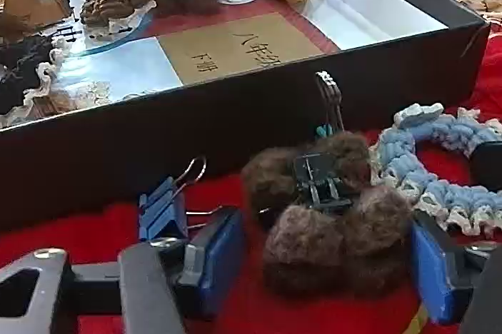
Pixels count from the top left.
Query: Suppose a coordinate system puts the blue crochet scrunchie at a lower x than the brown furry hair clip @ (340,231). Toward which image side, right or left, does x increase?
Result: Left.
Query: Between the brown furry hair clip and the blue crochet scrunchie, which would max() with key set to pixel x return, the blue crochet scrunchie or the brown furry hair clip?
Result: The blue crochet scrunchie.
Query: If this photo were flipped horizontally, which side would the black box @ (79,160) be on, left or right?
Result: Right.
